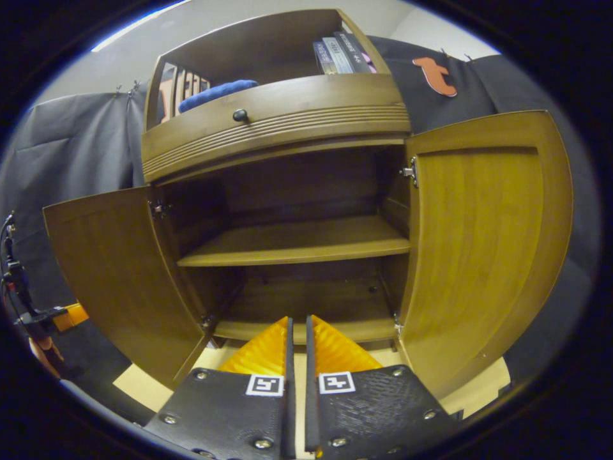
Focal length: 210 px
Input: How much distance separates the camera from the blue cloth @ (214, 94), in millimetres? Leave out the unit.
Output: 294
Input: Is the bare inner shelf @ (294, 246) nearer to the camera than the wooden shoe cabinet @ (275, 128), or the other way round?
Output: wooden shoe cabinet
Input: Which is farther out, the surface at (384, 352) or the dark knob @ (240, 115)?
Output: surface at (384, 352)
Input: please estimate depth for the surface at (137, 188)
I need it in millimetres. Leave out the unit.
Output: 303
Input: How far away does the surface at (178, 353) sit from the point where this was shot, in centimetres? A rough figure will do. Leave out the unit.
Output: 33
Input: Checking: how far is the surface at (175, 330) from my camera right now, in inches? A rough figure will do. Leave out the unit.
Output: 14
